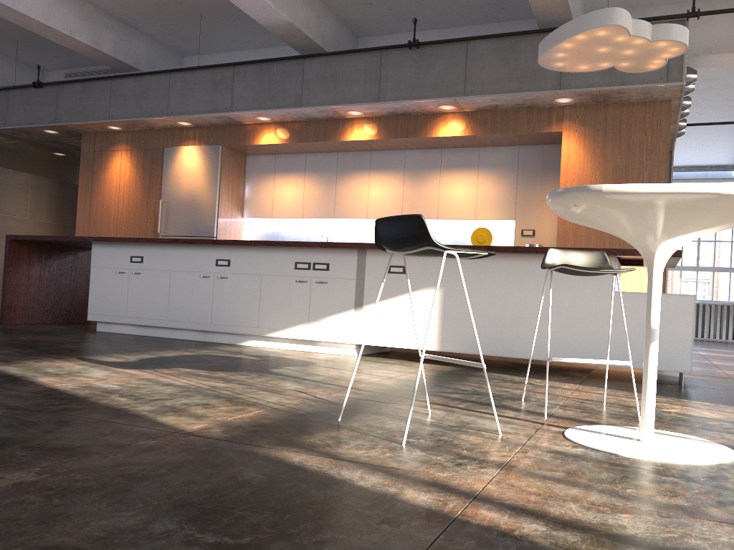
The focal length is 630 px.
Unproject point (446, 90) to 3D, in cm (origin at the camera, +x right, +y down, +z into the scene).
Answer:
(56, -215, 689)

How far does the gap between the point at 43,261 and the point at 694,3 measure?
7.30 m

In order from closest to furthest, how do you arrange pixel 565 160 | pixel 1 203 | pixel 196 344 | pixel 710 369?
1. pixel 196 344
2. pixel 710 369
3. pixel 565 160
4. pixel 1 203

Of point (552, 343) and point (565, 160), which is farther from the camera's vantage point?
point (565, 160)

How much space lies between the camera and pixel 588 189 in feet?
7.28

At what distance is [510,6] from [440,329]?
4.34 meters

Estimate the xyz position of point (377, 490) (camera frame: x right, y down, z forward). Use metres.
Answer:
(-0.04, 0.53, 1.68)

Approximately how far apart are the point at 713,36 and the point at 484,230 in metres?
3.22

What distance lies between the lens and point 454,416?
9.28 feet

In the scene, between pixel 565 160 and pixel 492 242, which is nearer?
pixel 565 160

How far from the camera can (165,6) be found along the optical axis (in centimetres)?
785

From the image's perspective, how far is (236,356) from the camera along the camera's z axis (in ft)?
16.0

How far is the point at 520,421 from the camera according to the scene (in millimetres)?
2799

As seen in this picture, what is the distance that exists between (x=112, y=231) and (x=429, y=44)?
5.34 m

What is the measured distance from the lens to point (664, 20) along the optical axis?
6097 millimetres

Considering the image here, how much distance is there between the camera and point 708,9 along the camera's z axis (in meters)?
6.92

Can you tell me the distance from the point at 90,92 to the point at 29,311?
346 cm

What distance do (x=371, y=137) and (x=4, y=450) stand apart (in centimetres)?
639

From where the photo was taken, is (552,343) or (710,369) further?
(710,369)

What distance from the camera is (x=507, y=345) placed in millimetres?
4922

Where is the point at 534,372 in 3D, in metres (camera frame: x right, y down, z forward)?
(1.10, 0.65, 4.98)

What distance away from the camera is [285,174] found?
881 cm

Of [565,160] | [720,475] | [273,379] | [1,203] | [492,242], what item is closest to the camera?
[720,475]
